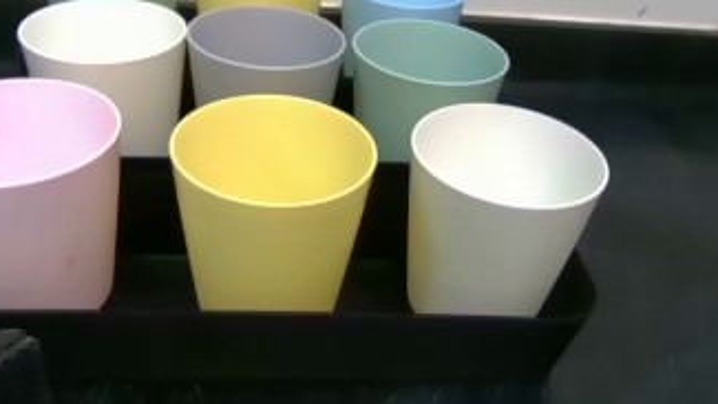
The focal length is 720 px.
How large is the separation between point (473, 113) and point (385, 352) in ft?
0.37

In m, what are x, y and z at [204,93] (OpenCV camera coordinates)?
(-0.077, -0.054, 0.353)

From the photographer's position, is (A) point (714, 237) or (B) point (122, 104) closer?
(B) point (122, 104)

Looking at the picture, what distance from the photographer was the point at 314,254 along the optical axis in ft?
0.86

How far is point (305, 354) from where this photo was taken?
0.28 metres

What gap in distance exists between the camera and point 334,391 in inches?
11.49

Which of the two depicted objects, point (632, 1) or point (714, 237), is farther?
point (632, 1)

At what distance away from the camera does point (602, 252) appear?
38.8 cm

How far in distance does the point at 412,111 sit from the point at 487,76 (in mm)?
59

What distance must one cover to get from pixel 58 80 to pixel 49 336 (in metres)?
0.11

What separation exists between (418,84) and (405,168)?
4.2 centimetres

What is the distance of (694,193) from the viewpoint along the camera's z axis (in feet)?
1.49

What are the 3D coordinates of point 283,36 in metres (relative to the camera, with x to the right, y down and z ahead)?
(-0.041, -0.091, 0.388)

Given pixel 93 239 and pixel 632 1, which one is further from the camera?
pixel 632 1

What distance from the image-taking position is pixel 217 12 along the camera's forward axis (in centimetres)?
37.4

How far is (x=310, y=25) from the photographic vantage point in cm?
38.7

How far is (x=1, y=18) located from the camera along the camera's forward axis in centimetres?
48.9

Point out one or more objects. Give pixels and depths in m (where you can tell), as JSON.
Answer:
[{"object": "yellow cup", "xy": [277, 202]}, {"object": "white cup", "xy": [507, 215], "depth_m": 0.265}, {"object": "pink cup", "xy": [12, 190], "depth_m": 0.238}]
